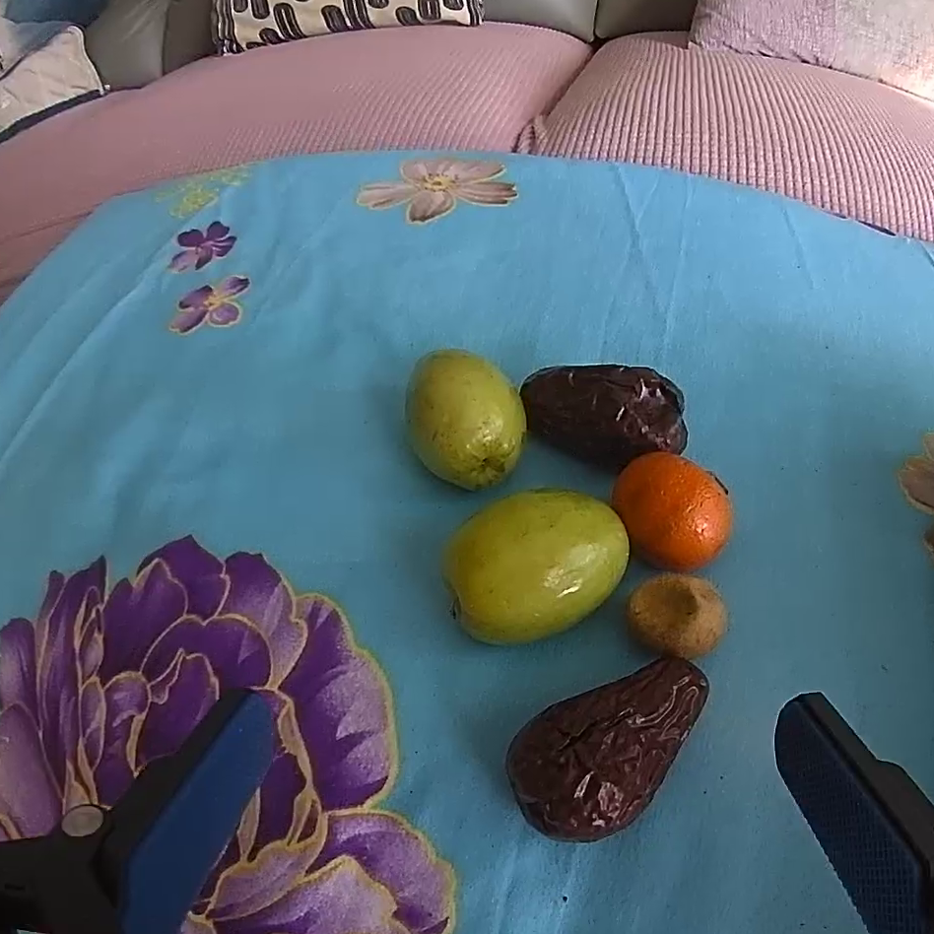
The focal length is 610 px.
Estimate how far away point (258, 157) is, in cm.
39.4
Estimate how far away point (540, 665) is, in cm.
15.9
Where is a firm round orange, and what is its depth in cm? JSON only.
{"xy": [676, 507], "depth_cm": 15.7}
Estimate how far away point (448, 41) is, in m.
0.520
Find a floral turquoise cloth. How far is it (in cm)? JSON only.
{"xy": [162, 494], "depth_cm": 19.2}
